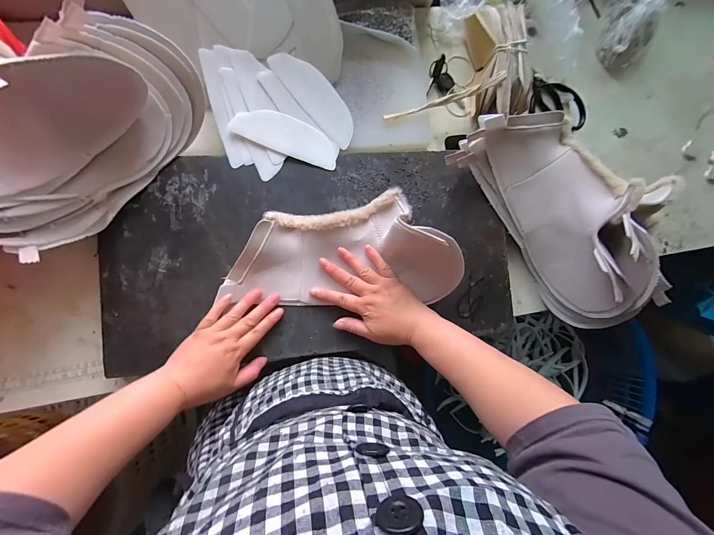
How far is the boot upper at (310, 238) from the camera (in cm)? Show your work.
Opposite edges: (230, 268), (465, 265)
Real span ≈ 32.0 cm
Span in pixels = √((465 − 230)² + (268 − 265)²) = 235 px
Focal length ≈ 310 px
Distance = focal length × real span ÷ span in pixels = 310 × 32.0 ÷ 235 = 42.2 cm
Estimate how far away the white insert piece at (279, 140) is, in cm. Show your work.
Opposite edges: (235, 115), (337, 156)
Real span ≈ 15.8 cm
Span in pixels = √((337 − 235)² + (156 − 115)²) = 110 px
Distance = focal length × real span ÷ span in pixels = 310 × 15.8 ÷ 110 = 44.5 cm
